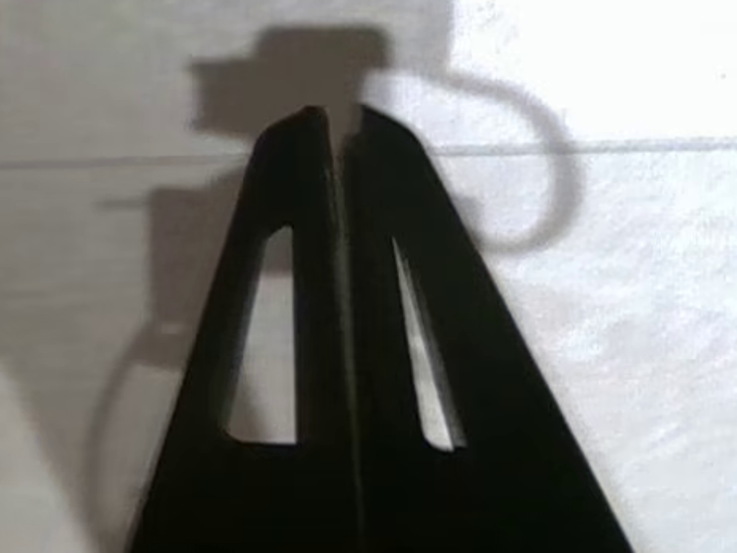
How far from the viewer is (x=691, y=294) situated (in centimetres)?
39.9

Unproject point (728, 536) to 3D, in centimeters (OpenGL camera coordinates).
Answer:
(14.0, -10.1, -43.4)

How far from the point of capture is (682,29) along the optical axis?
36.5cm

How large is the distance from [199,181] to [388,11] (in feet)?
0.31

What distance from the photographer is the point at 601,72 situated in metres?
0.37

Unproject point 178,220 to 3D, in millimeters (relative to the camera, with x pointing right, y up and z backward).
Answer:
(-74, 22, -392)

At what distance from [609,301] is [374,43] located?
13.1 centimetres

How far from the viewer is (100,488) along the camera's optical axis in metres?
0.43

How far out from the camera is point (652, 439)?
420 millimetres

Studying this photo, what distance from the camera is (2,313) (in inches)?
16.00

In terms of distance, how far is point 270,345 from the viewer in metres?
0.39

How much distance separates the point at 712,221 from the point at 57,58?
0.25 m

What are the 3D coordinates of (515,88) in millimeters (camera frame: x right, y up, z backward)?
(52, 68, -373)

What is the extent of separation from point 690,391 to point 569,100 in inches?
4.86

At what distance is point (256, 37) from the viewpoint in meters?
0.37

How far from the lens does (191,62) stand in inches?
14.61

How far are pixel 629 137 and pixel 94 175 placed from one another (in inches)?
7.83
